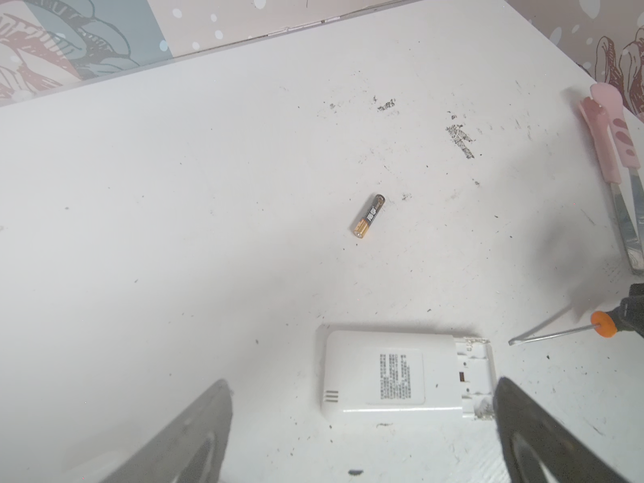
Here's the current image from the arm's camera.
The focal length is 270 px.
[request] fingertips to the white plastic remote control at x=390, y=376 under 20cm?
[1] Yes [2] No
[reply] 1
